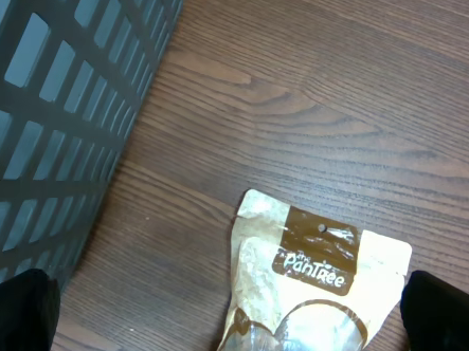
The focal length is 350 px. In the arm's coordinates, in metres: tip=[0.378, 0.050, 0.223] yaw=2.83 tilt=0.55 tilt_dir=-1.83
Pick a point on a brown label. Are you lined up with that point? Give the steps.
Brown label: at (314, 255)
Going straight down, the gripper lands at: (225, 228)
Error right in the picture ≈ 0.079 m
Error up in the picture ≈ -0.022 m
Picture right, in the arm's axes = (cos(yaw), sin(yaw)) = (cos(2.83), sin(2.83)) = (-0.952, 0.307)
Picture up, in the arm's axes = (-sin(yaw), cos(yaw)) = (-0.307, -0.952)
Move = error right × picture right + error up × picture up = 0.079 × (-0.952, 0.307) + (-0.022) × (-0.307, -0.952) = (-0.068, 0.045) m
Goal = tip + move = (0.378, 0.050) + (-0.068, 0.045) = (0.310, 0.095) m
Distance to move = √((-0.068)² + 0.045²) = 0.082 m
Lined up (within 0.02 m)? 0.082 ≥ 0.02, so no
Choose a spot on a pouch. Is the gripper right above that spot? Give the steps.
Pouch: at (302, 299)
Going straight down, the gripper lands at: (225, 228)
Error right in the picture ≈ 0.068 m
Error up in the picture ≈ -0.060 m
Picture right, in the arm's axes = (cos(yaw), sin(yaw)) = (cos(2.83), sin(2.83)) = (-0.952, 0.307)
Picture up, in the arm's axes = (-sin(yaw), cos(yaw)) = (-0.307, -0.952)
Move = error right × picture right + error up × picture up = 0.068 × (-0.952, 0.307) + (-0.060) × (-0.307, -0.952) = (-0.046, 0.078) m
Goal = tip + move = (0.378, 0.050) + (-0.046, 0.078) = (0.332, 0.128) m
Distance to move = √((-0.046)² + 0.078²) = 0.091 m
Lined up (within 0.02 m)? 0.091 ≥ 0.02, so no
